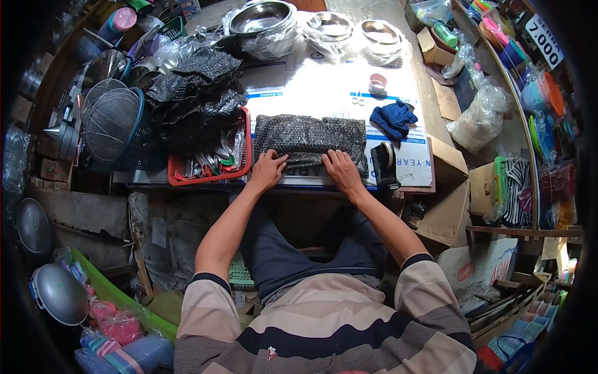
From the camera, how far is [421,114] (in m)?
0.65

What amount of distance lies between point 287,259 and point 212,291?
277mm

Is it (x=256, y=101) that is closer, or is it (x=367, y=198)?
(x=367, y=198)

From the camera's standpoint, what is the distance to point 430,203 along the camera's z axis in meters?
0.94

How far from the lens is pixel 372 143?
2.105 ft

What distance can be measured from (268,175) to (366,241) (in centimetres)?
36.7

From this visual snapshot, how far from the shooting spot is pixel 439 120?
3.819 feet

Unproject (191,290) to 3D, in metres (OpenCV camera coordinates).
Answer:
(-0.188, 0.192, 0.262)

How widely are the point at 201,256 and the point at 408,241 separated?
0.42 meters

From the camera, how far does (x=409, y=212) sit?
1.00m

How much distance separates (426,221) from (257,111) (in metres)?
1.14

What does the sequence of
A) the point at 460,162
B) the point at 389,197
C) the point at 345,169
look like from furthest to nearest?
the point at 460,162 > the point at 389,197 > the point at 345,169

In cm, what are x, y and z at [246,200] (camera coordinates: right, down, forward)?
(-12.5, 4.6, 45.4)

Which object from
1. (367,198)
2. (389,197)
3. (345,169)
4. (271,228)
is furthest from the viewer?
(389,197)

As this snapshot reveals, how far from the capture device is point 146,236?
1199mm

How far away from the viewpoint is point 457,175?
73.5 cm

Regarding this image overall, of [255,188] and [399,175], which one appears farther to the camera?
[399,175]

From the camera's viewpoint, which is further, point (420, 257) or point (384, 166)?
point (384, 166)

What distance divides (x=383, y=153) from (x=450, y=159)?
1.640 ft

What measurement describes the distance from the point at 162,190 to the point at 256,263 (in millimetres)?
1121

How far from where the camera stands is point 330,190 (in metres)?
0.65

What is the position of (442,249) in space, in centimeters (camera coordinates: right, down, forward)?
(73.7, 34.3, 73.2)

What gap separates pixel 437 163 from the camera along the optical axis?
0.77 meters
